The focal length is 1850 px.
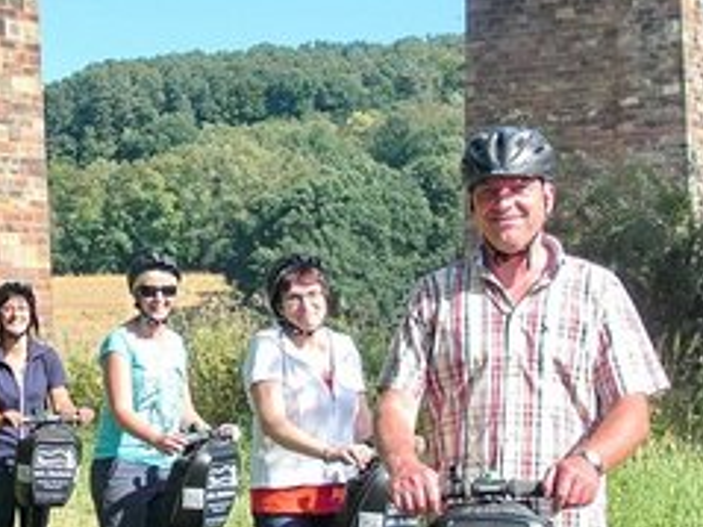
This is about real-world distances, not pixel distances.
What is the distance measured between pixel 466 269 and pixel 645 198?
1820 centimetres

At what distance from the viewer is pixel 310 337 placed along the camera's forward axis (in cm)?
609

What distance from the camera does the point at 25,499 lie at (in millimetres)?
7430

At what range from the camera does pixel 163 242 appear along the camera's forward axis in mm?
72342

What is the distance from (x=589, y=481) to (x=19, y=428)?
15.4 ft

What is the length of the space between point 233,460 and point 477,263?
2.58m

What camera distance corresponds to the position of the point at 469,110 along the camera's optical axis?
3478 centimetres

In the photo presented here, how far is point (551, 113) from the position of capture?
34.3 metres

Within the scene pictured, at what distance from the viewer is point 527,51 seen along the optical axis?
114 ft

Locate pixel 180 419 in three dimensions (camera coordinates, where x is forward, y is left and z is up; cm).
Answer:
(685, 63, -58)

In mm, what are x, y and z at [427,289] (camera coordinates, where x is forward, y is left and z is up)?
(3981, -161, -58)

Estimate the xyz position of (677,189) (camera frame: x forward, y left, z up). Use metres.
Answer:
(21.97, -3.73, 0.83)

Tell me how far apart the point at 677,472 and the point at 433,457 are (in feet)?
29.0

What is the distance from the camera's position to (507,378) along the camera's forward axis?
387 cm

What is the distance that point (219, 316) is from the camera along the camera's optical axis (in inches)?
858

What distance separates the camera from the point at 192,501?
20.2 feet
